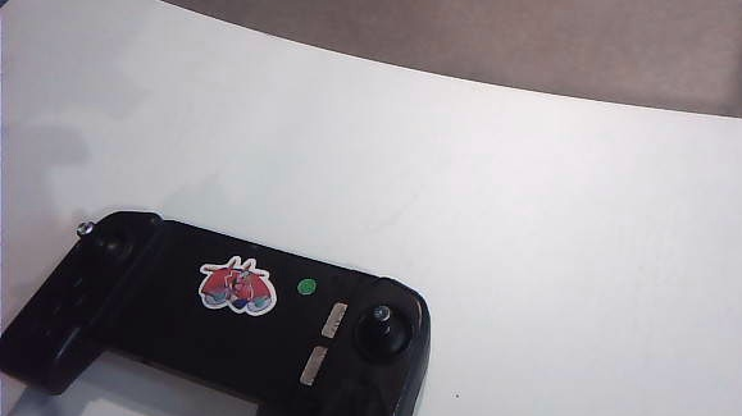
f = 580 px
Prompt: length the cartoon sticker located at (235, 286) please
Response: 4.2 cm.

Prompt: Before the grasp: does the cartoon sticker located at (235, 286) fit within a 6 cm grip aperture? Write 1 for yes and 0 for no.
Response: 1

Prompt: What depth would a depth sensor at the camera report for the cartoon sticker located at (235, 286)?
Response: 32.1 cm.

